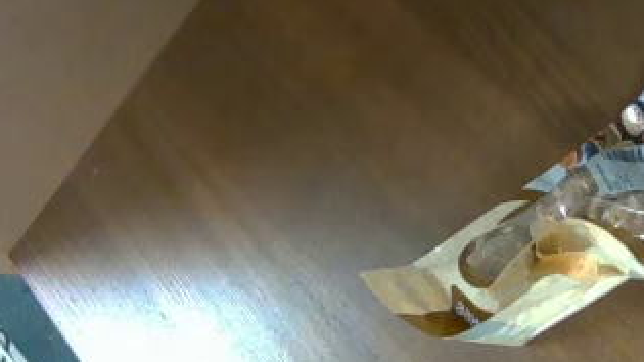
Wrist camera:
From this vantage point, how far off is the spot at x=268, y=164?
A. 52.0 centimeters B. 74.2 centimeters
A
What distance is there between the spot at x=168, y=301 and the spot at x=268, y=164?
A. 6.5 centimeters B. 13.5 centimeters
B
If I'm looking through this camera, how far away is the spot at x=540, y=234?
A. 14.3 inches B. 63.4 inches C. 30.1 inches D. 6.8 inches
A
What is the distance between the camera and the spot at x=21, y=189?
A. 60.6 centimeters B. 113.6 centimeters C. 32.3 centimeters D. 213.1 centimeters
A
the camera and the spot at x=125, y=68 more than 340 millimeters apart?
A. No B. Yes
B
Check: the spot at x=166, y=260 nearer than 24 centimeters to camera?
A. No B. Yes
A
